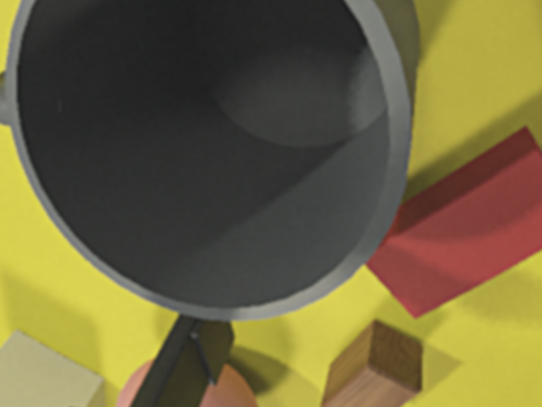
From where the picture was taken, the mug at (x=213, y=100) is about 6 in away.
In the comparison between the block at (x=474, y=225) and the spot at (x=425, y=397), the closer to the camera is the block at (x=474, y=225).
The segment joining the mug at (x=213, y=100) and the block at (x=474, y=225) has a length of 4 in.
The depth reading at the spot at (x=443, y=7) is 5 in.
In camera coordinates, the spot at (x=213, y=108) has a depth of 6 in.
